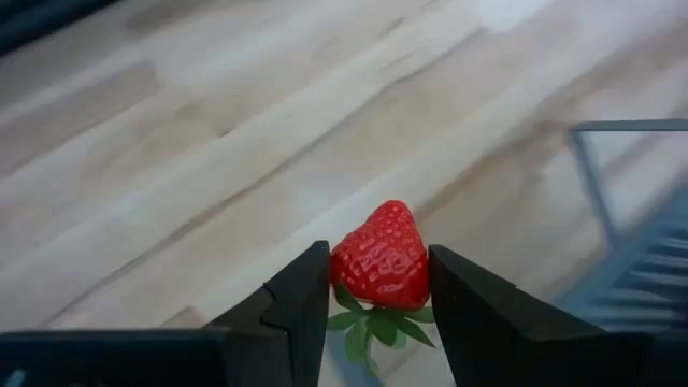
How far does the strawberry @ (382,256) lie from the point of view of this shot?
Close to 4.1 in.

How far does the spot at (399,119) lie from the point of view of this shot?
Close to 11.3 in.

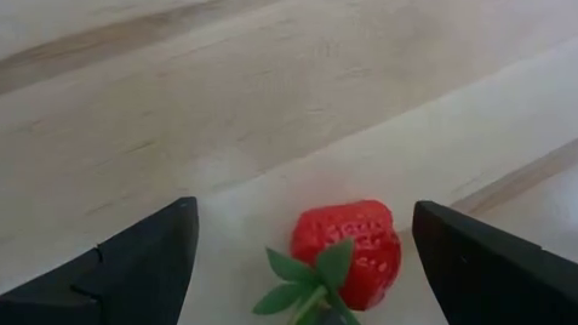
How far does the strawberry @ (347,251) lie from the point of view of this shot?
Close to 4.1 in.

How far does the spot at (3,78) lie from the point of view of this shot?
Close to 3.2 in.

